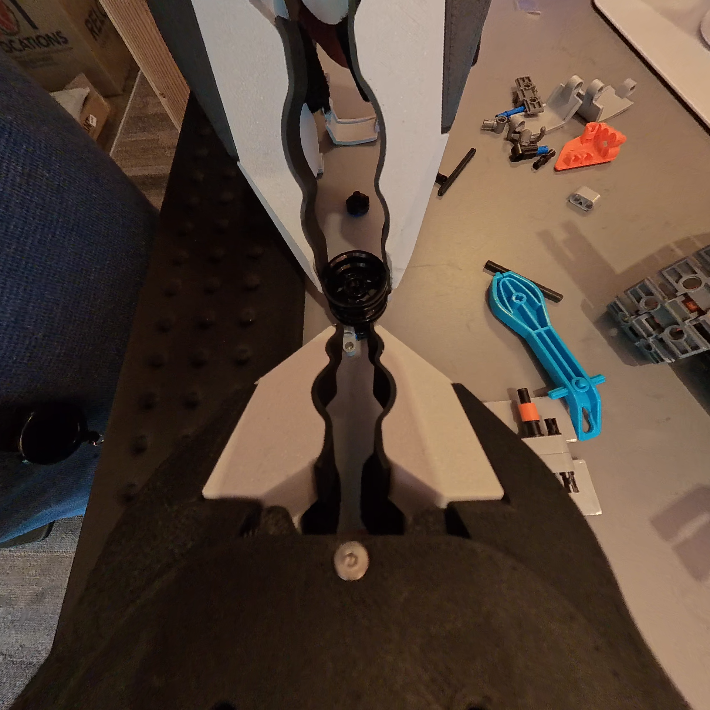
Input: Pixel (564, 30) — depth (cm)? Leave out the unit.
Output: 25
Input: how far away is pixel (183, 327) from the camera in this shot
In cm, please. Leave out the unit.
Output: 16
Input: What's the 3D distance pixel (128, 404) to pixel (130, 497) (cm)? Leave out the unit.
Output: 4
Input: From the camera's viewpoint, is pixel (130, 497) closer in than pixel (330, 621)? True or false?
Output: False
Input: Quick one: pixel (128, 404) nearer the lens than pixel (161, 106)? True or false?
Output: True
